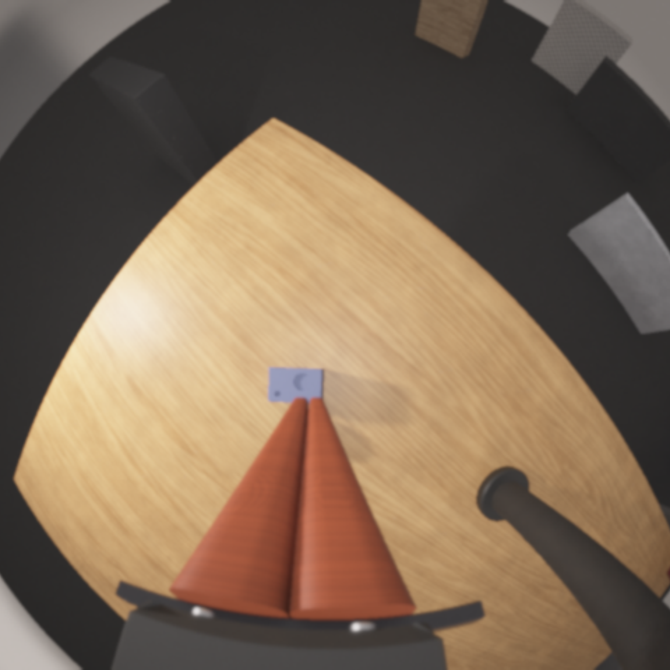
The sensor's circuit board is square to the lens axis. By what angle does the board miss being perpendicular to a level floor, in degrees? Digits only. 84
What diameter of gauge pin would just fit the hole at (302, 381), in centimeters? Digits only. 2
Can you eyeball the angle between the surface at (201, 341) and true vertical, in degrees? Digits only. 90
